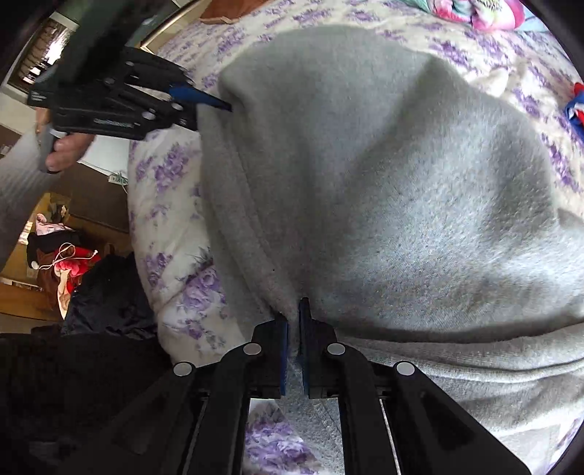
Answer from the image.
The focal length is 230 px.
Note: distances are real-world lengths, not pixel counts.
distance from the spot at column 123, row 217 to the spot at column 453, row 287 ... 1688 mm.
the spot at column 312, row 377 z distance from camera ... 67 mm.
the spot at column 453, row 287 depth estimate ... 97 mm.
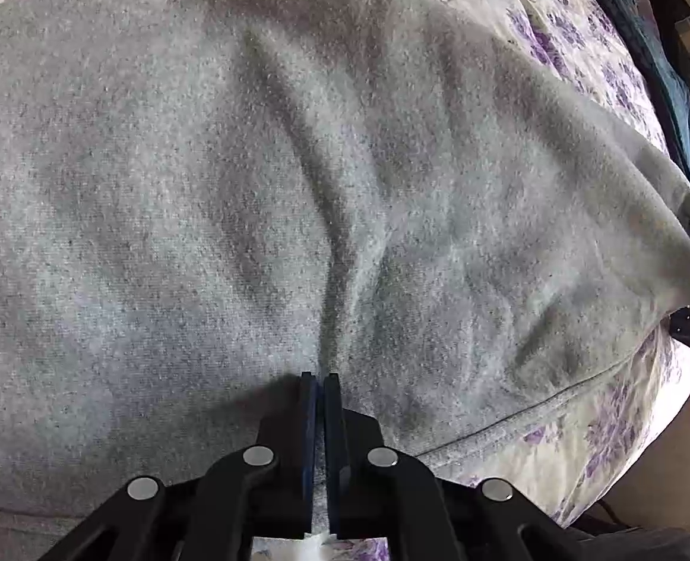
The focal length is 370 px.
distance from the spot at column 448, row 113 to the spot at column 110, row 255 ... 130 mm.
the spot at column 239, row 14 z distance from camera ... 103 mm.
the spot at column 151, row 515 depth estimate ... 53 mm.
